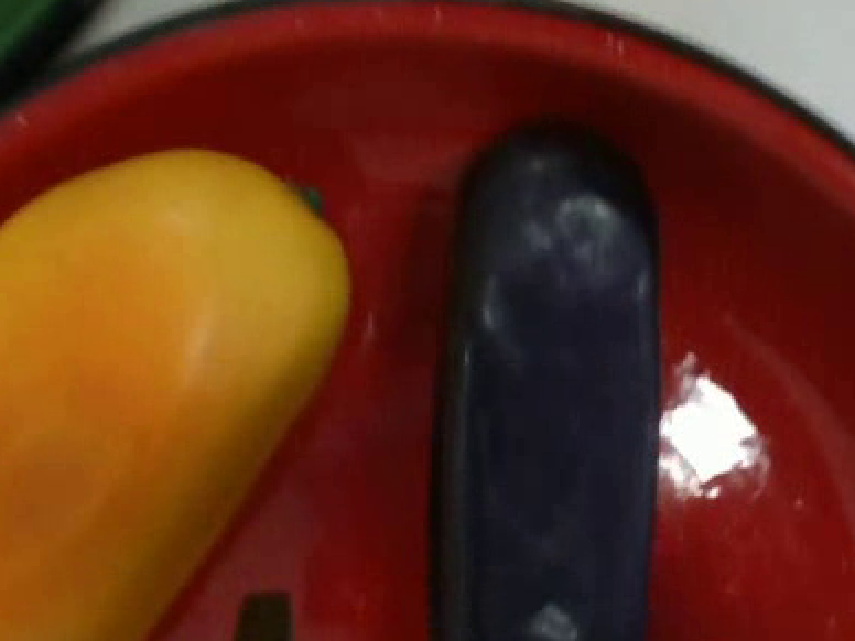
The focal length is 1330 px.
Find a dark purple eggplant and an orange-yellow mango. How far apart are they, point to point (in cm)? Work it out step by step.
Dark purple eggplant: pixel (547, 492), depth ~ 21.9 cm
Orange-yellow mango: pixel (69, 437), depth ~ 20.9 cm
Offset in the image plane ~ 7.7 cm
Depth offset = 21.9 - 20.9 = 1.0 cm
Straight-line distance = sqrt(offset in the image plane**2 + depth offset**2) = sqrt(7.7**2 + 1.0**2) = 7.8 cm
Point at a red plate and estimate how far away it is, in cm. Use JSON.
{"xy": [851, 227], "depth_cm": 22.4}
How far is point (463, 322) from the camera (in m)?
0.22
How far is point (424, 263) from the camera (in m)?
0.25
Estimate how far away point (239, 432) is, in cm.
21.7
